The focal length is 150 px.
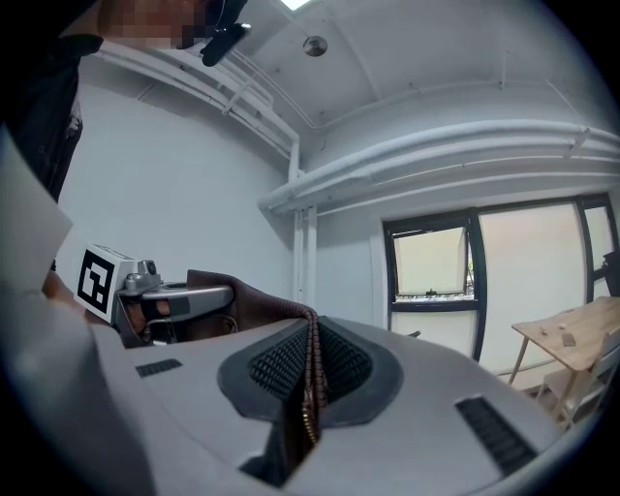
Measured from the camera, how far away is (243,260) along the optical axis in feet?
4.501

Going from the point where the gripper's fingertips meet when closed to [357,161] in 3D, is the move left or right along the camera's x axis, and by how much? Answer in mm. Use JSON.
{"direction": "right", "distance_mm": 316}

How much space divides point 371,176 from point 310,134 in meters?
1.273

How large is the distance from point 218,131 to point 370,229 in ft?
6.231

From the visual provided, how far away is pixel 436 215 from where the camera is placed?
118.2cm

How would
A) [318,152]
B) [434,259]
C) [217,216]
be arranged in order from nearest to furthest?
[217,216]
[434,259]
[318,152]

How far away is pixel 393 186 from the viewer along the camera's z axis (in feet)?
3.964

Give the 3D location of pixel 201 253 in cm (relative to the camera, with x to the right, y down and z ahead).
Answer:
(-92.5, 5.1, 104.2)

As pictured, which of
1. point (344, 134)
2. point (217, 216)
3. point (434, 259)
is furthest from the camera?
point (344, 134)

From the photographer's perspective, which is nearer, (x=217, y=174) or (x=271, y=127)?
(x=217, y=174)

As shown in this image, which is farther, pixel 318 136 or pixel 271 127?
pixel 318 136

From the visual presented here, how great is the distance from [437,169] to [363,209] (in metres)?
0.746

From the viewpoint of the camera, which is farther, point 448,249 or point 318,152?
point 318,152

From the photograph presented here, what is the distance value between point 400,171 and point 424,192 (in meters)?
0.362

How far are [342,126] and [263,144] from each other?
3.484ft

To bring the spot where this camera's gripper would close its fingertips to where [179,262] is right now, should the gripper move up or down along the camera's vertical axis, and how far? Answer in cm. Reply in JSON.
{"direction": "down", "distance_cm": 6.1}

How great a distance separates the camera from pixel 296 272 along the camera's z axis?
1.508m

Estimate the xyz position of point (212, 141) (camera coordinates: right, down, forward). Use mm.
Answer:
(-1015, -1069, 1123)

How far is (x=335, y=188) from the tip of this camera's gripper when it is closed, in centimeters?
126.9

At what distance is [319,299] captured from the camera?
62.05 inches

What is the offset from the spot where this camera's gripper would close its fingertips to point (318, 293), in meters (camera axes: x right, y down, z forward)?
(0.068, 0.461, 1.491)

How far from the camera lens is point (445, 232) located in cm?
121.7

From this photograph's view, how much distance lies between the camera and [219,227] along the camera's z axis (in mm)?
1197

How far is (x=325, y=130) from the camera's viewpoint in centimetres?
163.0

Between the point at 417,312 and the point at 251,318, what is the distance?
5.379 feet

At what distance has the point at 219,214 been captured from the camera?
1.201m

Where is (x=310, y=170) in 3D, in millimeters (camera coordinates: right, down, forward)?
(-29, -940, 1684)
